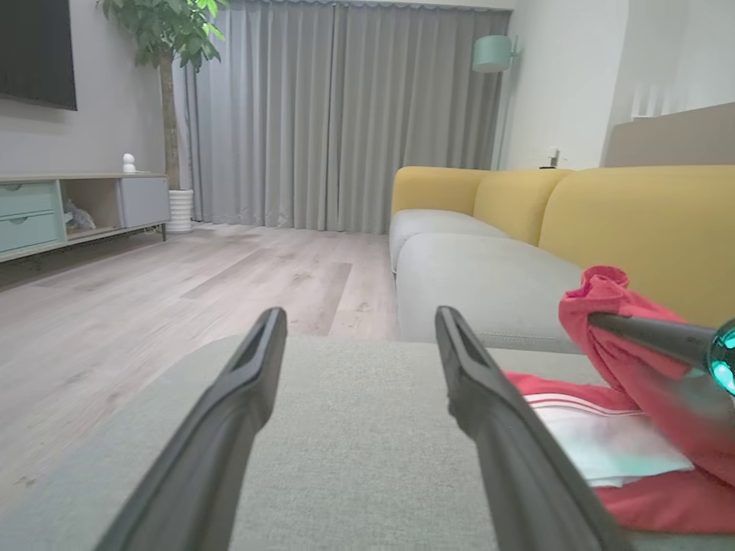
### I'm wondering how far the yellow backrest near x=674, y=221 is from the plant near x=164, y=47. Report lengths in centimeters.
331

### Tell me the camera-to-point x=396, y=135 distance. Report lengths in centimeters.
356

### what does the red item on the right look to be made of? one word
fabric

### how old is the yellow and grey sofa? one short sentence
Can't tell the sofa's age from a photo.

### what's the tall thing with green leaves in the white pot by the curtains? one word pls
plant

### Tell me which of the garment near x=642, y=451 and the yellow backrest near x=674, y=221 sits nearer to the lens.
garment

